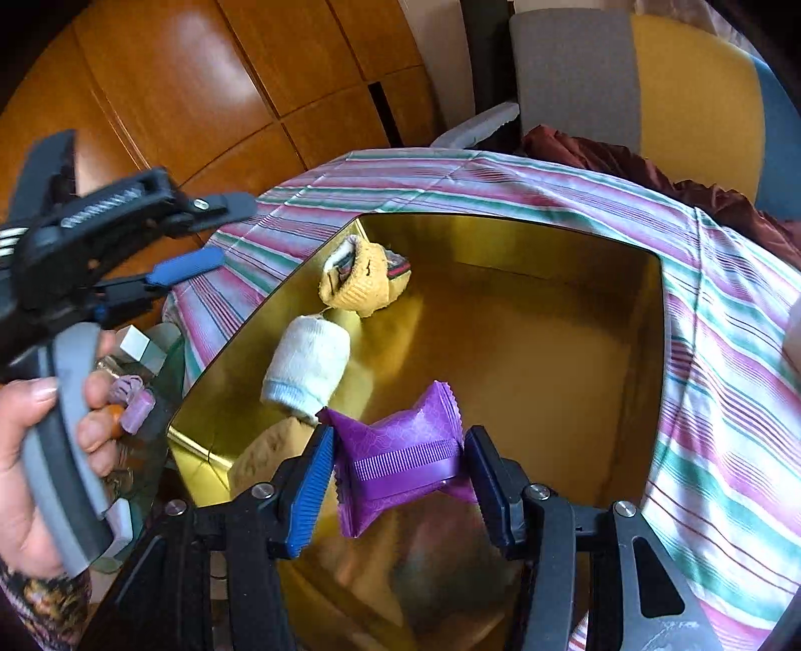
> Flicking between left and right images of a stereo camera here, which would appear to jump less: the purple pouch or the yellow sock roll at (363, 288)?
the yellow sock roll
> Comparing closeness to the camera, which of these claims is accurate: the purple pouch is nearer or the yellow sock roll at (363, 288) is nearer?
the purple pouch is nearer
